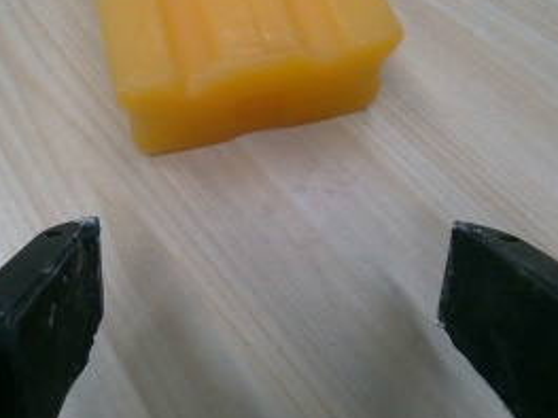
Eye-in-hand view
distance camera to pixel (336, 368) = 12cm
distance camera to pixel (145, 272) = 12cm
distance camera to pixel (109, 336) = 11cm
distance camera to pixel (363, 272) = 13cm
